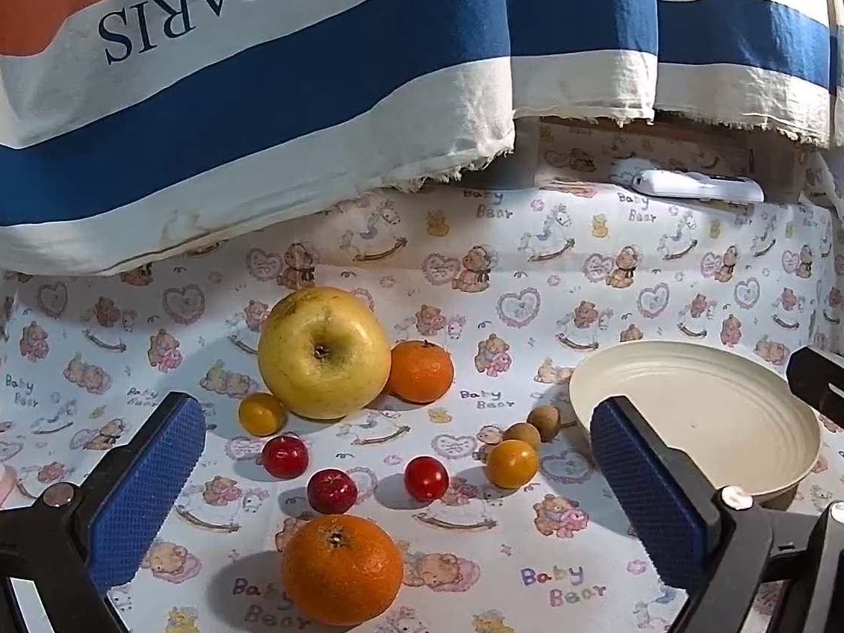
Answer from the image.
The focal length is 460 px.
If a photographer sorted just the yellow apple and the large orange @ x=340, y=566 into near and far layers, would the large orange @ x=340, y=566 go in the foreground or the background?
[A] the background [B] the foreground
[B]
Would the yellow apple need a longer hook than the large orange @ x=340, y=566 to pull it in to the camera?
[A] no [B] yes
[B]
